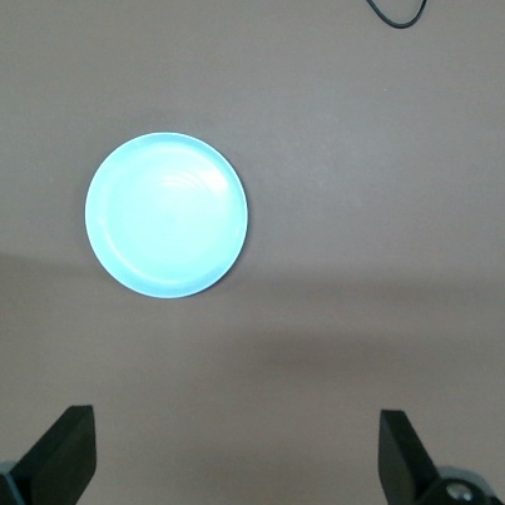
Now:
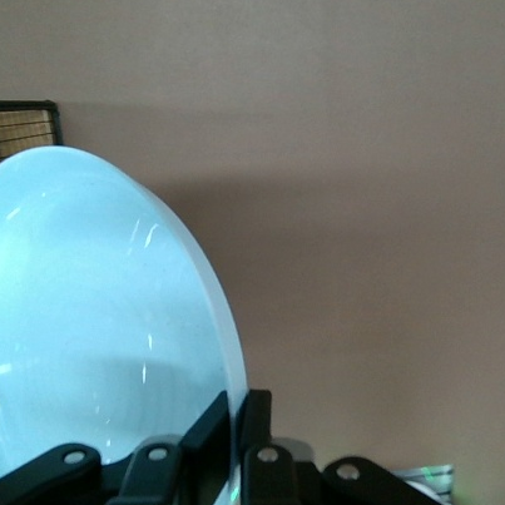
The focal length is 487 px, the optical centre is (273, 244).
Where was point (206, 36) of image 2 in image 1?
[65, 200]
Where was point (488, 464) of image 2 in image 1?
out of view
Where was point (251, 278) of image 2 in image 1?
hidden
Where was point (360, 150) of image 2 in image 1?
[201, 319]
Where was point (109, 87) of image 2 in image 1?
out of view
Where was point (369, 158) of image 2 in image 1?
[209, 327]
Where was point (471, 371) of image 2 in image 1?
out of view
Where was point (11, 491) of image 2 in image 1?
on the gripper
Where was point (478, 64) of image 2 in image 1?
[322, 248]
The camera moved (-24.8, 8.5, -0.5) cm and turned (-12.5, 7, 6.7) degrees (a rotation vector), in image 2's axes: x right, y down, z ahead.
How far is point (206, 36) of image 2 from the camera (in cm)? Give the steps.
In image 1: (65, 200)
Lens distortion: small
With the camera's turn undone = (65, 200) rotated by (12.5, -7, -6.7) degrees = (-31, 114)
Shift in x = -31 - 206 = -237 px
Pixels from centre = -31 - 273 = -304 px
Depth = (focal length * move right - pixels from centre * move ahead) / shift = (487 * (-24.8) - (-304) * (-0.5)) / (-237) = (-12077.6 - 152) / (-237) = -12229.6 / (-237) = 51.6 cm
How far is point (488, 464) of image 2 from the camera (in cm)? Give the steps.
In image 1: out of view, so can't triangulate
Estimated depth ≈ 70.2 cm
